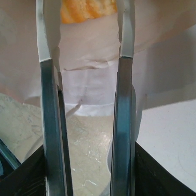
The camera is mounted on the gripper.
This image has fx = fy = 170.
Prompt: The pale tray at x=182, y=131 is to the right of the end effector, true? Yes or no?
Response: Yes.

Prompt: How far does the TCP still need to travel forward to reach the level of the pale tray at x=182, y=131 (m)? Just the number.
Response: 0.086

